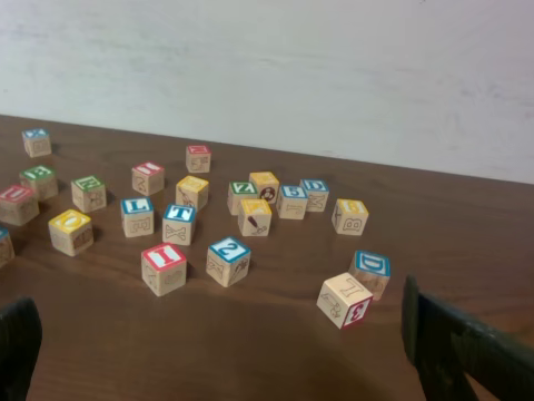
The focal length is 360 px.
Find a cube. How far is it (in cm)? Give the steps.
Location: (346, 296)
Edge pixels: (325, 281), (362, 318)
Size in the image = √((362 - 325)² + (318 - 281)²) = 52 px
Actual size ≈ 4.5 cm
Distance from the camera = focal length · actual size / size in the image = 360 · 4.5 / 52 = 31.2 cm
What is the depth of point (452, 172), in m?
0.602
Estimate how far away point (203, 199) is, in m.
0.437
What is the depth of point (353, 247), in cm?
40.4
